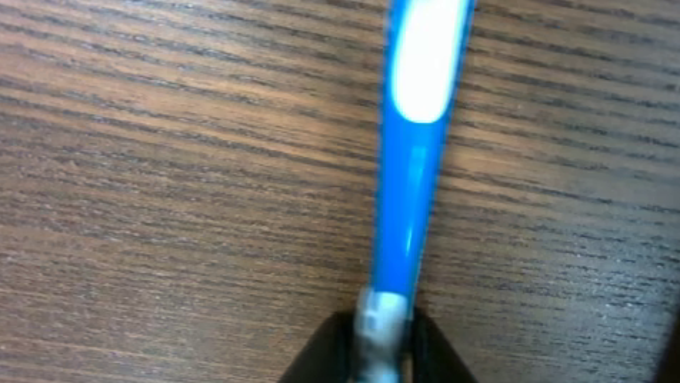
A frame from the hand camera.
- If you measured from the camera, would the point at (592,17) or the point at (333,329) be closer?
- the point at (592,17)
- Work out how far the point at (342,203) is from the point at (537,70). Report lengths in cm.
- 4.0cm
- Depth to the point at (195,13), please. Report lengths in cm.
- 7.3cm
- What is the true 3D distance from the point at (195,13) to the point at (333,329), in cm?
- 5.9cm
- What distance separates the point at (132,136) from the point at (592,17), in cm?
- 7.8cm
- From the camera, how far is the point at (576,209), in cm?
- 8.0cm
